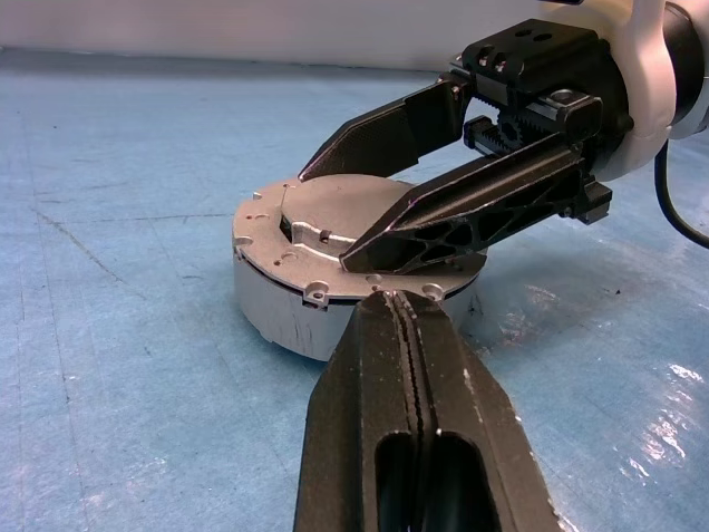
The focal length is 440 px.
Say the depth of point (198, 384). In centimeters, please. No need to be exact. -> about 14 cm
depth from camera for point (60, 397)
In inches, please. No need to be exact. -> about 5 in
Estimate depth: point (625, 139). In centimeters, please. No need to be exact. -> about 15 cm
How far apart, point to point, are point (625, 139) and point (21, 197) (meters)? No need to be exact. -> about 0.28 m
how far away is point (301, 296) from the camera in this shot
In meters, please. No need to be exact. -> about 0.13 m
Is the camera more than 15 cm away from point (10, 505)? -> no
